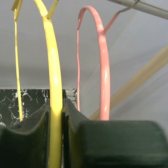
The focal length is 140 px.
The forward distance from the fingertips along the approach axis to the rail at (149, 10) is 88mm.
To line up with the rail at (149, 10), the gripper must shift right.
